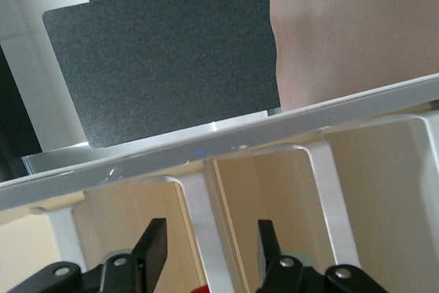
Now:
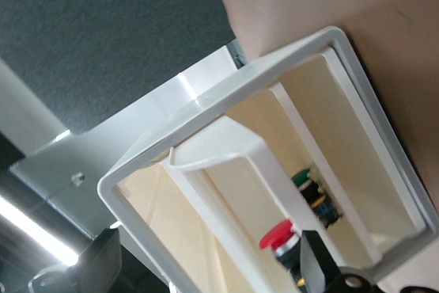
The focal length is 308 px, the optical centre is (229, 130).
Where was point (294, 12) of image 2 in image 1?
[373, 53]
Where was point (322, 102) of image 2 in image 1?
[380, 204]
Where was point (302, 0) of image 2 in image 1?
[396, 32]
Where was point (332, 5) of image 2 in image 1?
out of view
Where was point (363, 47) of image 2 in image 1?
out of view
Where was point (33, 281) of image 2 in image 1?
on the gripper
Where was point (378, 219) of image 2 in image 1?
out of view
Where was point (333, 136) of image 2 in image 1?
[379, 264]
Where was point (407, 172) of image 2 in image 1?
out of view
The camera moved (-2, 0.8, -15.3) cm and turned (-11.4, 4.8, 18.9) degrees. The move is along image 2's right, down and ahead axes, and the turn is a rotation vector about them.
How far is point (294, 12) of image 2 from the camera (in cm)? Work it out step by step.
Match in image 1: (373, 53)
Lens distortion: small
Without the rotation = (373, 53) rotated by (11.4, -4.8, -18.9) degrees = (310, -54)
Disparity in y = -54 - 12 = -66 px
Pixels from centre = -54 - 130 = -184 px
Depth = (focal length × move down - pixels from centre × move ahead) / disparity = (308 × 0.8 - (-184) × (-15.3)) / (-66) = (246.4 - 2815.2) / (-66) = -2568.8 / (-66) = 38.9 cm
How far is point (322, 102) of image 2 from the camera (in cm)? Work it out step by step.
Match in image 1: (380, 204)
Lens distortion: small
Without the rotation = (380, 204) rotated by (11.4, -4.8, -18.9) degrees = (353, 95)
Disparity in x = 353 - 322 = 31 px
Pixels from centre = 353 - 229 = 124 px
Depth = (focal length × move right - pixels from centre × move ahead) / disparity = (308 × (-2) - 124 × (-15.3)) / 31 = (-616 - (-1897.2)) / 31 = 1281.2 / 31 = 41.3 cm
